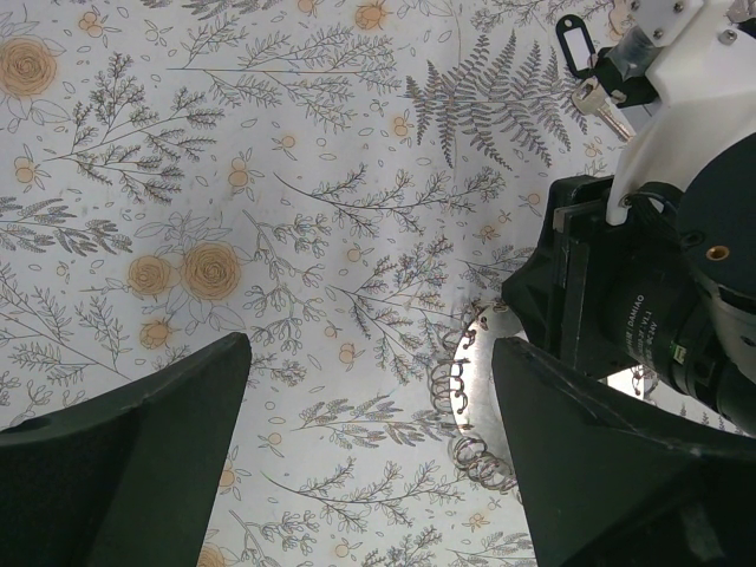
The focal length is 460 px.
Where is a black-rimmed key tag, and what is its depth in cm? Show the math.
Position in the image: (575, 41)
Endpoints: (562, 51), (591, 41)
Size in pixels = sqrt((591 - 562)**2 + (51 - 41)**2) = 31 px
Physical size ~ 2.3 cm
Depth = focal length * physical size / size in pixels = 460 * 2.3 / 31 = 34.1 cm
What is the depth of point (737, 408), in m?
0.151
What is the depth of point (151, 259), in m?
0.305
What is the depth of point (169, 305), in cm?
30.5
